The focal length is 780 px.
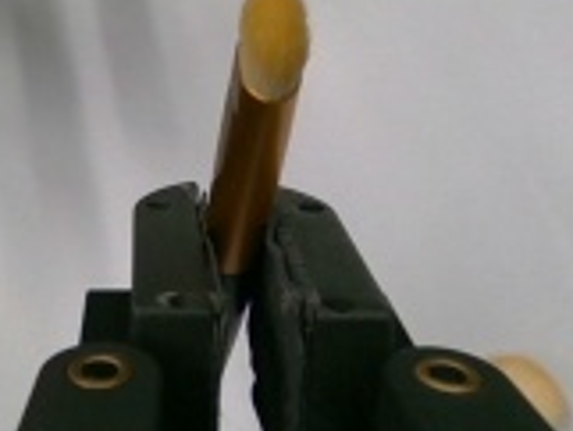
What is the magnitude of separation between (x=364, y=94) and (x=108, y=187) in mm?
106

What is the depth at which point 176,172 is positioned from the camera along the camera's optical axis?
293 millimetres

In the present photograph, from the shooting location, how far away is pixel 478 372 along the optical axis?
7.5 cm

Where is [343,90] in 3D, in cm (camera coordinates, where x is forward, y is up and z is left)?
(31.3, 4.9, -2.1)

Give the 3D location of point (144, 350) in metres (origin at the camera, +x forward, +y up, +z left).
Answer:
(0.077, -0.014, 0.014)

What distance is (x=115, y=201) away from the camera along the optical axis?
0.29m

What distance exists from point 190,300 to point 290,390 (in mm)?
14

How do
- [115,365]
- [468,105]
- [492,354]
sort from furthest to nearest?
[468,105] > [492,354] > [115,365]

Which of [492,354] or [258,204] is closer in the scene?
[258,204]

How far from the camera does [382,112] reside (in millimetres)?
307

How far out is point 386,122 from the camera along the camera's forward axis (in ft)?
1.00

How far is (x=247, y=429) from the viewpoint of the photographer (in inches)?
9.72

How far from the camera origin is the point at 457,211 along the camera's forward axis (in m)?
0.29

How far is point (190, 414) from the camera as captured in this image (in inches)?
3.08

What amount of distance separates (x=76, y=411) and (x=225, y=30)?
28.0 centimetres

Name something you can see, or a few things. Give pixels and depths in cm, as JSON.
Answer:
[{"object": "gold ferrule", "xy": [254, 144], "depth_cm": 8.6}]

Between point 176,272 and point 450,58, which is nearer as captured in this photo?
point 176,272
